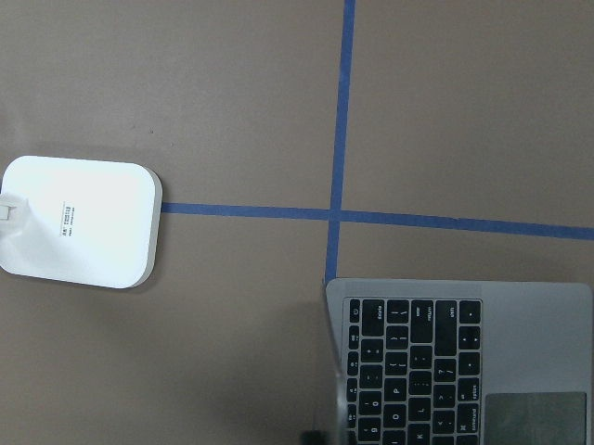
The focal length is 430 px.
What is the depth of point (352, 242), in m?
0.384
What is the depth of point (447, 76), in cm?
37.7
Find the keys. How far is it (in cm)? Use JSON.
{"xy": [419, 382], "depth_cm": 35.7}
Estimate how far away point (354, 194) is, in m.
0.387
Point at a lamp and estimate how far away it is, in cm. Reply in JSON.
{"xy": [103, 199], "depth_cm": 41.5}
